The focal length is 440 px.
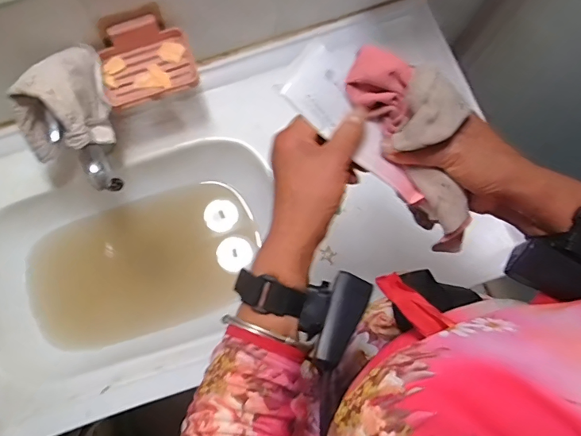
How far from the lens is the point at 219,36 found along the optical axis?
69.7 cm

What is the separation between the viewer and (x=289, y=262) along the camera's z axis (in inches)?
13.09

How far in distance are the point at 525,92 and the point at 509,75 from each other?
0.043 metres

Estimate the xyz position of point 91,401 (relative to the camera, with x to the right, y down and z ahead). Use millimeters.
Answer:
(-276, 255, 579)

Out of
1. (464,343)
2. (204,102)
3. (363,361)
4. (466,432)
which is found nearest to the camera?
(466,432)

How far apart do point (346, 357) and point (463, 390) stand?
21.1 cm

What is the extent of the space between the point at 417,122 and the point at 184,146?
1.368 ft

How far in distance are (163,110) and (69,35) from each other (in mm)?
175

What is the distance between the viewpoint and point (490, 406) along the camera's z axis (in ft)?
0.722

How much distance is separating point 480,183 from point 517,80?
591 mm

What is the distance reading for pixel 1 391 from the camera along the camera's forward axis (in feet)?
1.852

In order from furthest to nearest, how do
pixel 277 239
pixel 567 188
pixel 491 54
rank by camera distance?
pixel 491 54, pixel 567 188, pixel 277 239

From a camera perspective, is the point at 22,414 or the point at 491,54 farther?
the point at 491,54

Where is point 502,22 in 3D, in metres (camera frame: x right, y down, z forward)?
(0.346, -0.323, 0.791)

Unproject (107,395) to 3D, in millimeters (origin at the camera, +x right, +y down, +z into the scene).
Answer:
(-256, 248, 584)

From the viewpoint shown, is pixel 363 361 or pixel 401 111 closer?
pixel 401 111

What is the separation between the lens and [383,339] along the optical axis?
43.3cm

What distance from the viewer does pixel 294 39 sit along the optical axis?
0.707m

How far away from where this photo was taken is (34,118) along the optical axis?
0.519m

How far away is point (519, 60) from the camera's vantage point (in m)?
0.834

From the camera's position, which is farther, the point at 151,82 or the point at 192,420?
the point at 151,82

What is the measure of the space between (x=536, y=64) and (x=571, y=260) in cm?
59.2

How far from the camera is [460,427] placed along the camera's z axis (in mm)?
212
